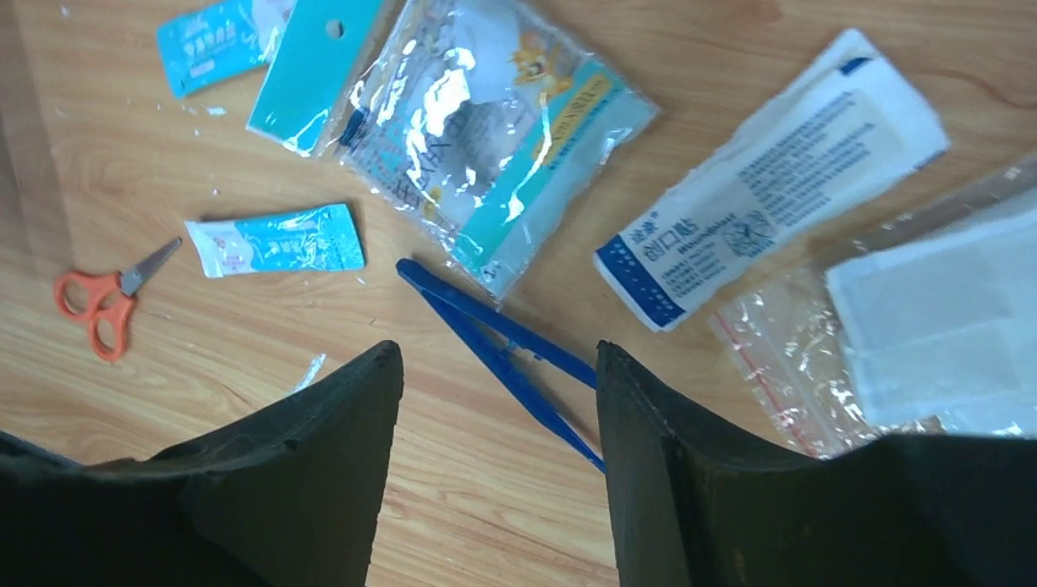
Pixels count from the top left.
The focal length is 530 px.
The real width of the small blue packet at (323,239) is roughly 2.1 cm.
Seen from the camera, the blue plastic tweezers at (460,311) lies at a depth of 17.8 cm.
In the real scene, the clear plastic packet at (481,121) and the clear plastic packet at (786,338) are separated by 10.5 cm, point to point.
